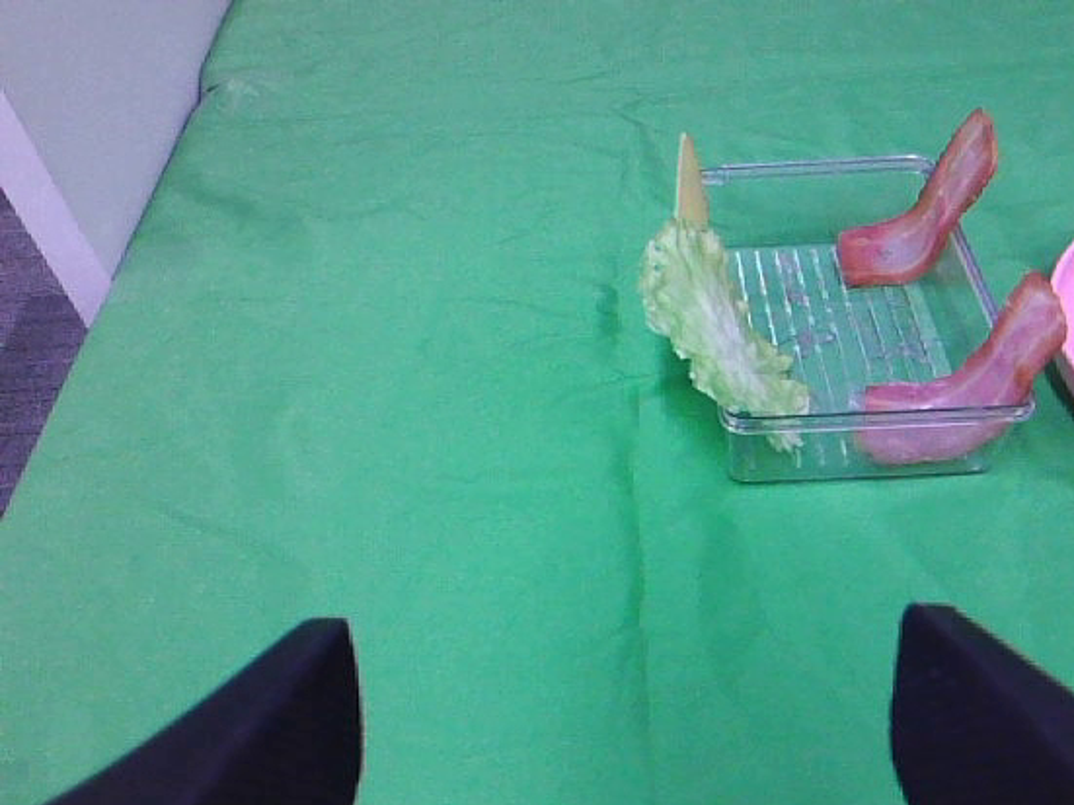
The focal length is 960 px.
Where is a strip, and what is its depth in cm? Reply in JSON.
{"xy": [889, 252], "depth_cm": 54.1}
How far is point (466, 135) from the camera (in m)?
0.649
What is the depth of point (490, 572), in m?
0.420
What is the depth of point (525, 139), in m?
0.643
